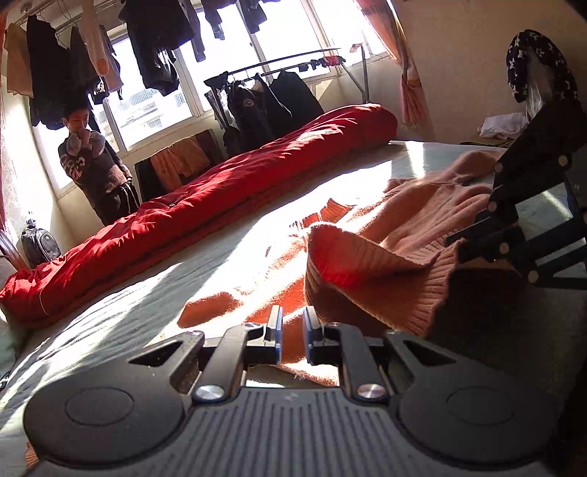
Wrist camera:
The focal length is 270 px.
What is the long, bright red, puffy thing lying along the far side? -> A rolled-up quilt
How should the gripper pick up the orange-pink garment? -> Pinch a raised fold of the fabric gently and lift it slowly so the knit doesn't snag or stretch.
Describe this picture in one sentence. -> A black gripper is over a bed with an orange-pink garment and a rolled red quilt on it, while a person stands near windows where clothes are hanging.
distance camera the orange-pink knitted sweater at (367, 264)
Use cm. A rough figure will do. Don't use digits. -> Nineteen centimetres.
Which of pixel (180, 182) and pixel (297, 41) is the camera farther from? -> Pixel (297, 41).
